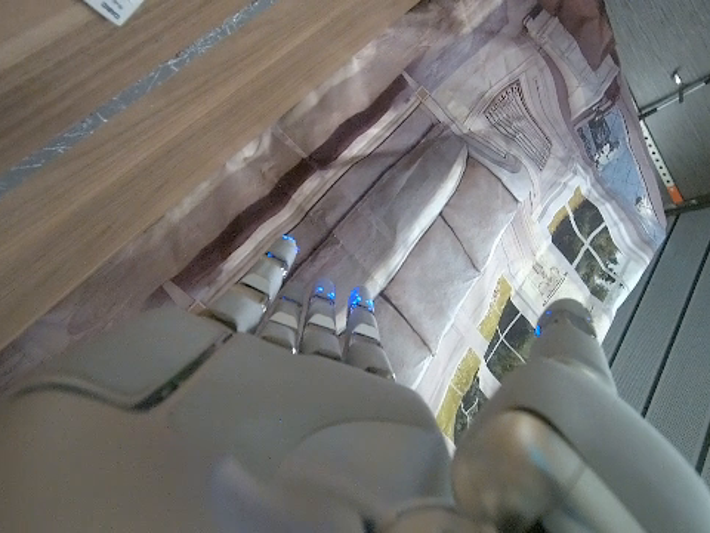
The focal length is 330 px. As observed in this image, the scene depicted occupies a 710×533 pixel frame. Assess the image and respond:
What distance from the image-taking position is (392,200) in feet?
1.901

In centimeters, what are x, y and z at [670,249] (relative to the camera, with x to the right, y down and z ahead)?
(157.6, -7.6, 163.4)

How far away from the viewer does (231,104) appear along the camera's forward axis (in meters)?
0.399

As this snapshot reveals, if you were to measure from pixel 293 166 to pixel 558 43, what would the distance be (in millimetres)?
726

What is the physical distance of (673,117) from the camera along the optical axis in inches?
61.04

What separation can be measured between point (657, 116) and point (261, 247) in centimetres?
202.4

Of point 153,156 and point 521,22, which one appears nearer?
point 153,156

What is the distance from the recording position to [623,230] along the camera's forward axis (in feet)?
2.873

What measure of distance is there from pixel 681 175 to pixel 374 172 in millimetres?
1968

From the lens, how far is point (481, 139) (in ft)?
2.318

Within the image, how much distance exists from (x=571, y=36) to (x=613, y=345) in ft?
4.166

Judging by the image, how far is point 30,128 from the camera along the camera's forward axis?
214 millimetres

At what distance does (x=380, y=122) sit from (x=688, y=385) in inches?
57.68

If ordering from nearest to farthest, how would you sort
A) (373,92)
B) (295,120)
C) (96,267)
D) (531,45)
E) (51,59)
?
(51,59)
(96,267)
(295,120)
(373,92)
(531,45)

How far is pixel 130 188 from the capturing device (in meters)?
0.364

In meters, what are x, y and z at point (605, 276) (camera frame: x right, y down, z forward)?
(0.633, 0.024, 0.827)

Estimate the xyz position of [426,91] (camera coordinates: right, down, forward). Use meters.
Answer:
(0.148, -0.332, 0.691)

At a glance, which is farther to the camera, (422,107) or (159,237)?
(422,107)

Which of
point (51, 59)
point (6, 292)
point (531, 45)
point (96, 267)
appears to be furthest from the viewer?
point (531, 45)

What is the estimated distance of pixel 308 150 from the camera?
0.573 metres

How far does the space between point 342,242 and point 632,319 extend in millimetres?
1670

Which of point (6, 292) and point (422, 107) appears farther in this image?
point (422, 107)

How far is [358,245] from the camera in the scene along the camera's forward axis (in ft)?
1.767
